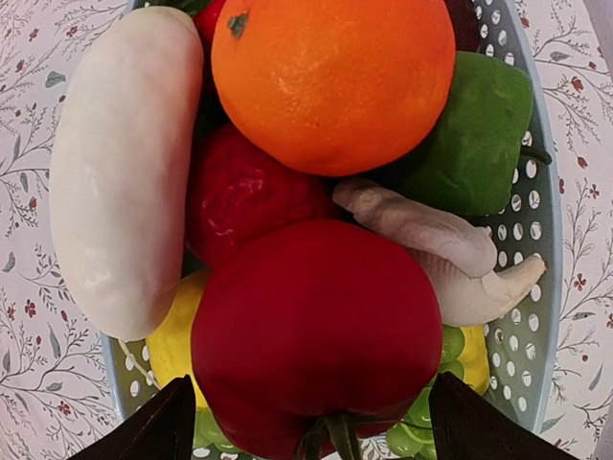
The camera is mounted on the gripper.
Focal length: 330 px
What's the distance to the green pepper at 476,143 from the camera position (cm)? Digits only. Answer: 10.3
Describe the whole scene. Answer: A pale grey-green basket with holes holds a pile of colourful fruit and vegetables, including an orange, a large dark red item with a green stem, a long white item and a pale ginger-like root. The basket rests on a floral cloth, and dark gripper fingers reach in from the bottom of the view.
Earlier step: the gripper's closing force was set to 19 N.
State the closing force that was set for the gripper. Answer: The gripper's closing force was set to 19 N.
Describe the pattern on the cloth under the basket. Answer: The cloth is whitish with thin, dark, branching stems, small leaves and little red flowers.
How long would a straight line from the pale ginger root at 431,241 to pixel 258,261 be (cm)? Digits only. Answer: 4.9
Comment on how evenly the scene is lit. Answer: The lighting is uneven, with brighter areas toward the top and left and deeper shadows between the items and near the bottom.
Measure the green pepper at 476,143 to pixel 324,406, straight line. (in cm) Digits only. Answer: 9.7
